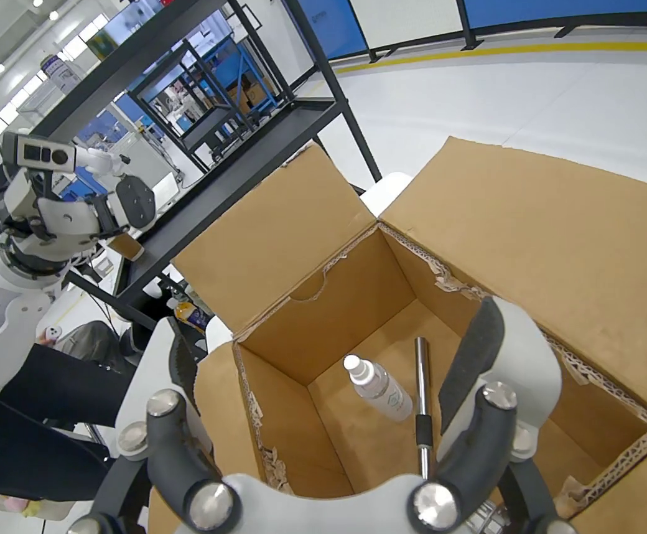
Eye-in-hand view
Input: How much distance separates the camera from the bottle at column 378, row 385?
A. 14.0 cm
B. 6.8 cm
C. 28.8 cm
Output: C
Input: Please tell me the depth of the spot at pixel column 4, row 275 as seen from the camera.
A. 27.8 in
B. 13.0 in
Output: B
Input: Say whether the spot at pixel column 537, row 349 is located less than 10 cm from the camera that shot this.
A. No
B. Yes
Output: B
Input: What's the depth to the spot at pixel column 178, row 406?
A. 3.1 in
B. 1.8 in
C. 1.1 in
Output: A
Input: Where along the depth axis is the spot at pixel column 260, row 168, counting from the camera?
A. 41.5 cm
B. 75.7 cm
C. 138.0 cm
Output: B
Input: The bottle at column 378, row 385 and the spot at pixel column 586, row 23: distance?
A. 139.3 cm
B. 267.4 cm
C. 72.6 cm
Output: B
